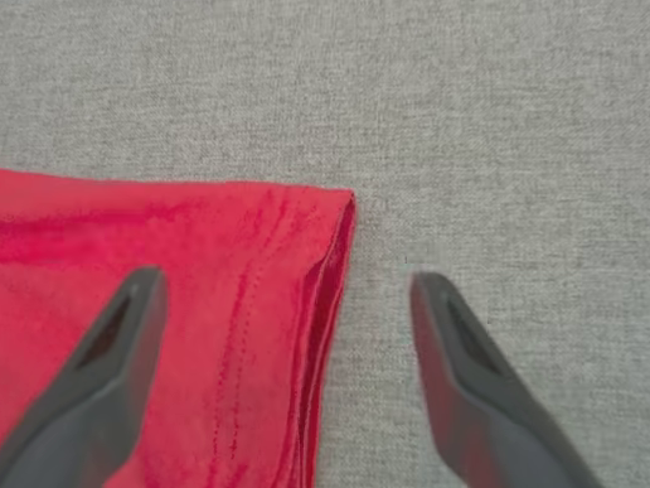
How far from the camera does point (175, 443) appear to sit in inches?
6.49

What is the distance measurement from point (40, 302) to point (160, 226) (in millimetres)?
43

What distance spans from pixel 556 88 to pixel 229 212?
97mm

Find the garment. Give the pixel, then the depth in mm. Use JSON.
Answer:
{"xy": [214, 486], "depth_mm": 161}

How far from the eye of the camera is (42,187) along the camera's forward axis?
190 mm

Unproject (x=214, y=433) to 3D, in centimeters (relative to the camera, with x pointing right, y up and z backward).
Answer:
(-3.0, -5.0, -16.3)

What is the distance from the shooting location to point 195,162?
0.624 ft

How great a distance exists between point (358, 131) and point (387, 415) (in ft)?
0.263

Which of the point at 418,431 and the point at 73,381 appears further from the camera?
the point at 418,431

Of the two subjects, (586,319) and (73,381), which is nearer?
(73,381)

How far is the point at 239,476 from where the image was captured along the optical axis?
16.1 cm

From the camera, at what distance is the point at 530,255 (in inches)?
6.48

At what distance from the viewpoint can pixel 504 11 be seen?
18.7 cm

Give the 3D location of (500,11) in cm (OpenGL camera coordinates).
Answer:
(5.2, 6.9, -18.7)

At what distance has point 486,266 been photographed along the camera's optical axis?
0.166 meters

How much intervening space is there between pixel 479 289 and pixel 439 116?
0.168 feet

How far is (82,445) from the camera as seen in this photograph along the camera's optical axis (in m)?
0.071

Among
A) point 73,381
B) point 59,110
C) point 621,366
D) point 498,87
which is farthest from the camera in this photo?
point 59,110
